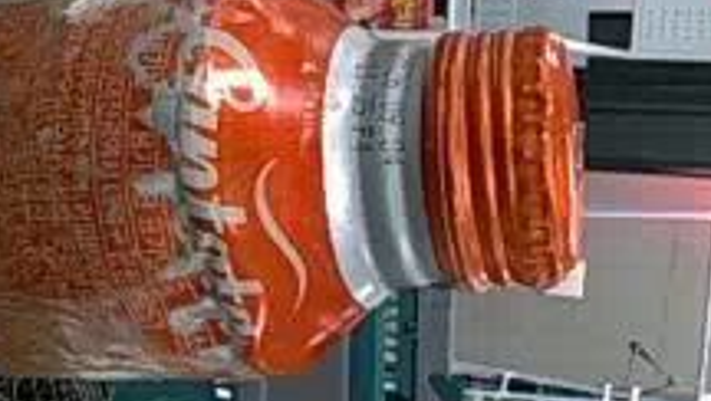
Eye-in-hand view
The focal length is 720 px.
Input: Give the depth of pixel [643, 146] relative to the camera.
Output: 1.5 meters
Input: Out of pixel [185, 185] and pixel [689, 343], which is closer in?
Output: pixel [185, 185]
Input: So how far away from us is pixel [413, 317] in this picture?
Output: 0.6 meters
